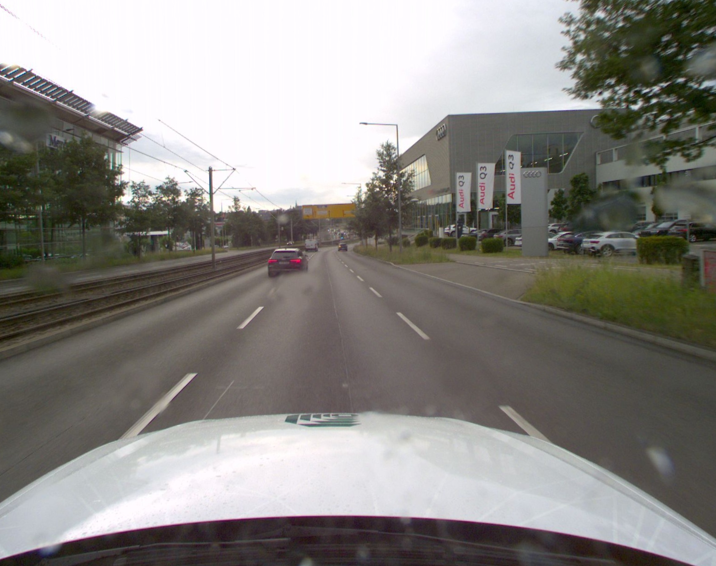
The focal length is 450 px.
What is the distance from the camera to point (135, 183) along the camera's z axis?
164 ft

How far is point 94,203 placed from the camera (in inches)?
1497

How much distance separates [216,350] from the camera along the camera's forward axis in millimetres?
6540

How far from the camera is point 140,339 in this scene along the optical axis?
7.23m

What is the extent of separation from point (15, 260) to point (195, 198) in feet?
128

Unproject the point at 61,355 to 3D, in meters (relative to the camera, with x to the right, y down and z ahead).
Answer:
(-4.24, 1.02, 6.11)

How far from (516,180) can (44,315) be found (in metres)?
31.9

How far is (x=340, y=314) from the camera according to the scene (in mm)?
9901

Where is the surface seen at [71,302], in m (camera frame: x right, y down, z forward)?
(-8.81, 0.59, 13.06)

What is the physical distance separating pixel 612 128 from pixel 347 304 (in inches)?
262

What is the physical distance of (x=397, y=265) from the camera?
98.7ft

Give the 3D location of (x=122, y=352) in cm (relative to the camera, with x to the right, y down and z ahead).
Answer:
(-347, 100, 636)

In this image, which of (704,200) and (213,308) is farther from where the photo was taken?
(704,200)

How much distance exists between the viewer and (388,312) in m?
10.2

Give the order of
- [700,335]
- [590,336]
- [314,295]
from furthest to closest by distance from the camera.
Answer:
[314,295], [590,336], [700,335]

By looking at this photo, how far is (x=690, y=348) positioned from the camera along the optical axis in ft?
21.9

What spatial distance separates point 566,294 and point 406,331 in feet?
15.8

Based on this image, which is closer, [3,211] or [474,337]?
[474,337]

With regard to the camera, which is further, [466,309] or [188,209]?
[188,209]

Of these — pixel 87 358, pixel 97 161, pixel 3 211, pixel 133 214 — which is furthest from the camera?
pixel 133 214

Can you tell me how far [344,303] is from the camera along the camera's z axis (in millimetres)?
11625

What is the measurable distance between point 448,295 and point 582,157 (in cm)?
7293

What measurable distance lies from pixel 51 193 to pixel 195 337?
3238 cm
